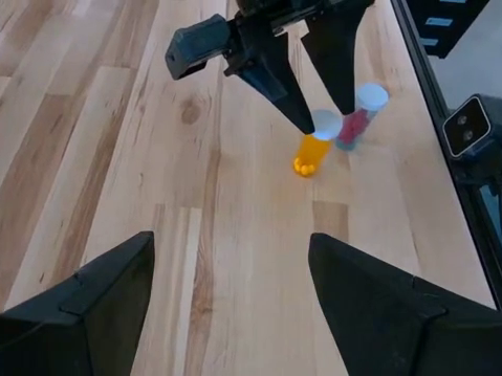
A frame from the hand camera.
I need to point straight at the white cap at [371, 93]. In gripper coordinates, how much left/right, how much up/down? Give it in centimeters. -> 12.5cm right, then 3.5cm up
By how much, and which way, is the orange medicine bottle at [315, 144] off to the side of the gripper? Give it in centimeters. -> 7.4cm right
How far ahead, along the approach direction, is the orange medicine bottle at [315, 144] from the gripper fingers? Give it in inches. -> ~6.6in
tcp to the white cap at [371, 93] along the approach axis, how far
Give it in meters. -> ~0.195m
